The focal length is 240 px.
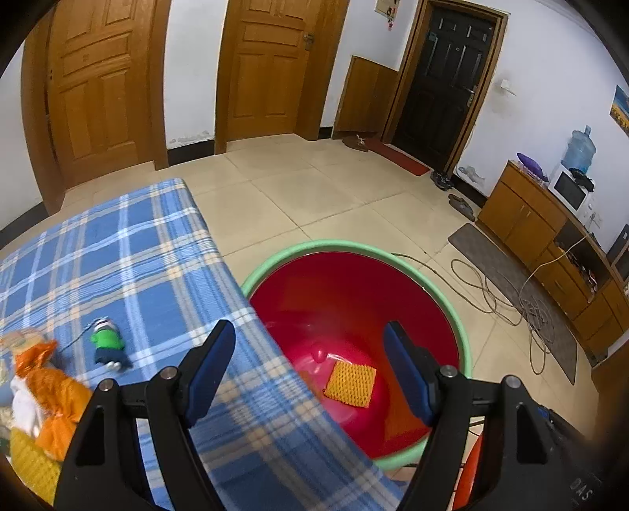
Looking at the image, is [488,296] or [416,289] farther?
[488,296]

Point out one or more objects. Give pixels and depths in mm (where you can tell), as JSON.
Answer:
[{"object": "blue plaid cloth", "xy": [130, 255], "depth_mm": 194}, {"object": "orange wrapper", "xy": [52, 389]}, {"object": "grey mat", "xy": [507, 282], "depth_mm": 1167}]

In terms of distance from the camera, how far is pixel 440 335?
242 millimetres

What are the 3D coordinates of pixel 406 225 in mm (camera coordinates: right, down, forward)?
(551, -203, 1333)

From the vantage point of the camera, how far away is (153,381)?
2.44 inches

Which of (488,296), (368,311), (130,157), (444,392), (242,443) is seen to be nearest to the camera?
(444,392)

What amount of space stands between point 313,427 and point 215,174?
151.5cm

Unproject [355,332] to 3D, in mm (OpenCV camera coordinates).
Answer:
(72, 120, 383)

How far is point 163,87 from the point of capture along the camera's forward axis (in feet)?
3.14

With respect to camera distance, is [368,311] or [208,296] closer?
[208,296]

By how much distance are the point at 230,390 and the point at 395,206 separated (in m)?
1.50

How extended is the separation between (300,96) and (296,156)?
71.9cm

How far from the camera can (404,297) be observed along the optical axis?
28.8 cm

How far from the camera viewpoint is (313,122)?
1.91 m

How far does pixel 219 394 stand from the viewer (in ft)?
0.44

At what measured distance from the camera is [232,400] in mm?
134

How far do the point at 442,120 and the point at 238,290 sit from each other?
263.1 centimetres

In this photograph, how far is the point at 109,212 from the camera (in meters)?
0.23
